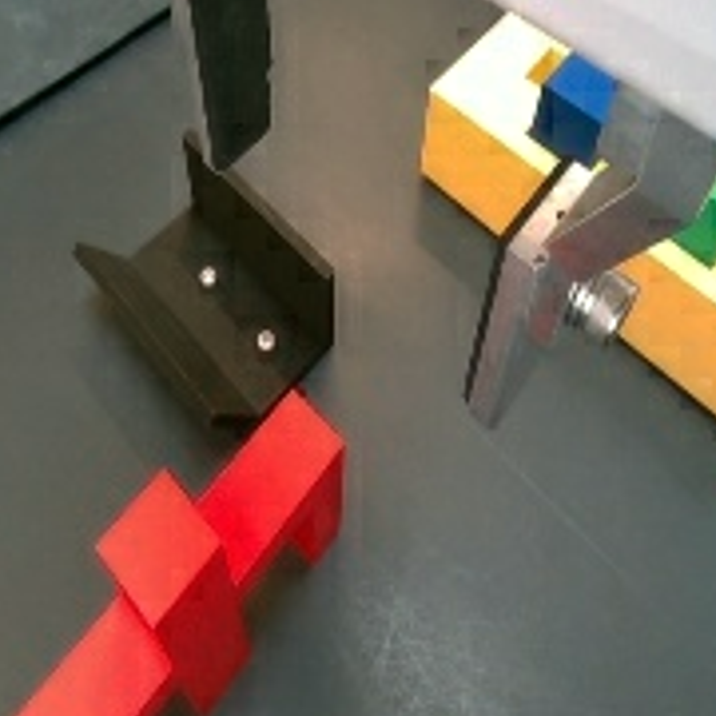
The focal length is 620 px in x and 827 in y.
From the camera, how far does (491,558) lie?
308 mm

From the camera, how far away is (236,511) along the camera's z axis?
9.43 inches

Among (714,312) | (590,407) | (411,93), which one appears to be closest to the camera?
(714,312)

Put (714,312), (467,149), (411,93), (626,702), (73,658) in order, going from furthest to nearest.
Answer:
(411,93) → (467,149) → (714,312) → (626,702) → (73,658)

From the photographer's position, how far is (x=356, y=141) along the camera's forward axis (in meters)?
0.436

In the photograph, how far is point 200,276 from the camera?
361 millimetres

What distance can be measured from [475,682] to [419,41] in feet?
1.185

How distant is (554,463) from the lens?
333 mm

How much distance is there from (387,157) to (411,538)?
0.210 metres

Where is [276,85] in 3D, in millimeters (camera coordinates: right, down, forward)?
(-61, -151, 460)

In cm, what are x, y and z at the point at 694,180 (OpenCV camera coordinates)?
(4.6, -1.8, 8.9)

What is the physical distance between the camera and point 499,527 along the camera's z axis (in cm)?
31.5

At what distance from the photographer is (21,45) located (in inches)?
16.83

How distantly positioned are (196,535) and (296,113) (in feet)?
0.997

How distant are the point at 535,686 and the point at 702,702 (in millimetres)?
75

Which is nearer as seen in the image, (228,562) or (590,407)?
(228,562)

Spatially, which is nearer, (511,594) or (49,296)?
(511,594)

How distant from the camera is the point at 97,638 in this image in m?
0.215

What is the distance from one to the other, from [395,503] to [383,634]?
5.1 centimetres

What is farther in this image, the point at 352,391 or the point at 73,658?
the point at 352,391

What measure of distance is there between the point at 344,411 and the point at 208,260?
0.111 m

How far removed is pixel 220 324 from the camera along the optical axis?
0.353 metres

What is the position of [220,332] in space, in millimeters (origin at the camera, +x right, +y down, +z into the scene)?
(-78, -11, 351)
